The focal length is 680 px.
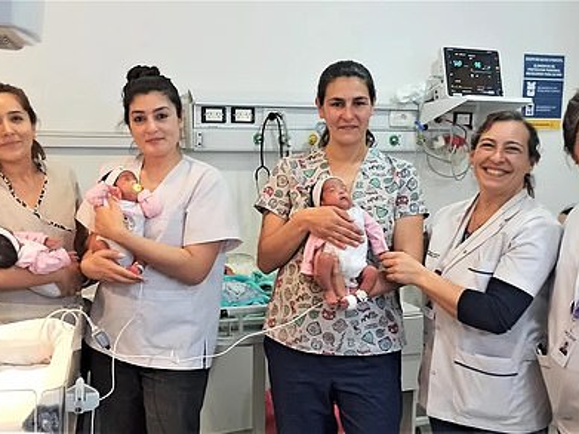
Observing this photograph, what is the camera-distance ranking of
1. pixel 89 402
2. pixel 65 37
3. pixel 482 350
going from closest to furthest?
pixel 89 402, pixel 482 350, pixel 65 37

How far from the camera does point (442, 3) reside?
3.08 metres

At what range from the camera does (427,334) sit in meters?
1.72

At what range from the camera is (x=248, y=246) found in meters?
2.87

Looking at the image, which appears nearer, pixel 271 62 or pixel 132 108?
pixel 132 108

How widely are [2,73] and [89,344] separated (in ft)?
4.34

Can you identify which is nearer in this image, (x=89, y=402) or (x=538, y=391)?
(x=89, y=402)

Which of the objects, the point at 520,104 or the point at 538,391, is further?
the point at 520,104

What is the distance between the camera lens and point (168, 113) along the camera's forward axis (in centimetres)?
167

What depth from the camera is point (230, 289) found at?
2.36m

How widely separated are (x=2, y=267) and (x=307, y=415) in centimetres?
82

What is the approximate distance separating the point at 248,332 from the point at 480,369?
90cm

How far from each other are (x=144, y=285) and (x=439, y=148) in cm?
182

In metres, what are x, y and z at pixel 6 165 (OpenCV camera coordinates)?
(-0.73, -0.13, 1.72)

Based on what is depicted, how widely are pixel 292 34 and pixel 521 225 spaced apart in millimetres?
1619

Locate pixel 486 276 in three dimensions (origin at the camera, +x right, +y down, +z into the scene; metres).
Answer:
(0.44, 0.13, 1.55)

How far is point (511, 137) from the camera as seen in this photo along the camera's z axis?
5.16 ft

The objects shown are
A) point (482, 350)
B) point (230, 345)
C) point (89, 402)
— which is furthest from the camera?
point (230, 345)

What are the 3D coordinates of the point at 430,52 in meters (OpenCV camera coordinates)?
(0.63, -0.74, 3.07)

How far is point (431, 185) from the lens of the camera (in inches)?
123

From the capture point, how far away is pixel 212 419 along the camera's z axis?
2767 millimetres

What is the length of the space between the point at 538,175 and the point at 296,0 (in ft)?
4.70

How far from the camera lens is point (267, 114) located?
2.78 m
